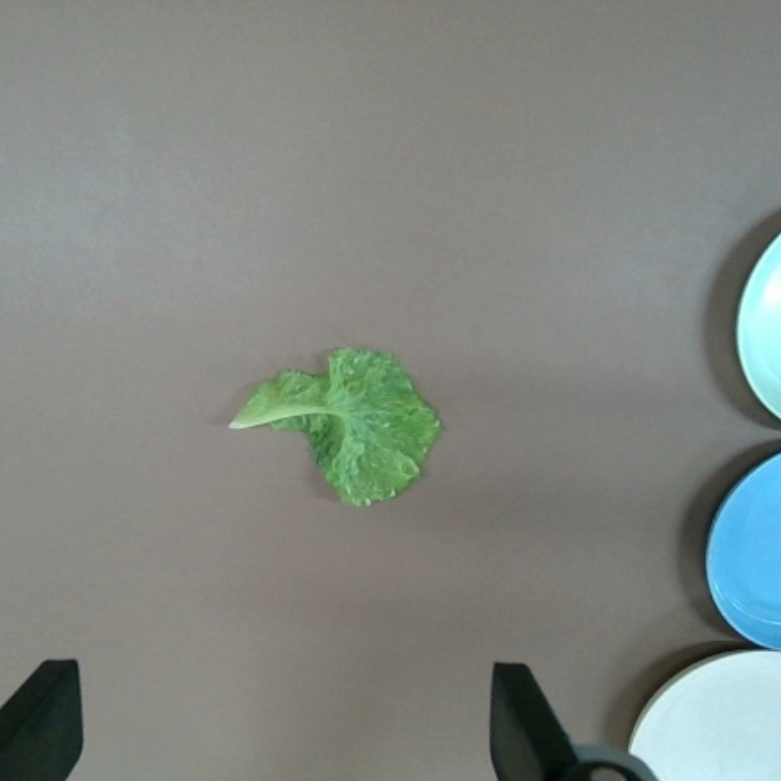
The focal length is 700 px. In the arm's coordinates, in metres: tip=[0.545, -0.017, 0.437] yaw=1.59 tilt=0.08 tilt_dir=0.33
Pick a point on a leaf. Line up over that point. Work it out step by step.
Leaf: pixel (369, 427)
Spot straight below the gripper: (305, 427)
Gap right in the picture ~ 0.054 m
Gap up in the picture ~ 0.001 m
Picture right, in the arm's axes = (cos(yaw), sin(yaw)) = (cos(1.59), sin(1.59)) = (-0.019, 1.000)
Picture up, in the arm's axes = (-sin(yaw), cos(yaw)) = (-1.000, -0.019)
Move = gap right * picture right + gap up * picture up = 0.054 * (-0.019, 1.000) + 0.001 * (-1.000, -0.019) = (-0.002, 0.054) m
Target = tip + move = (0.545, -0.017) + (-0.002, 0.054) = (0.543, 0.037) m
Length of the move = sqrt((-0.002)**2 + 0.054**2) = 0.054 m
Lined up to begin with (within 0.02 m)? 0.054 >= 0.02, so no
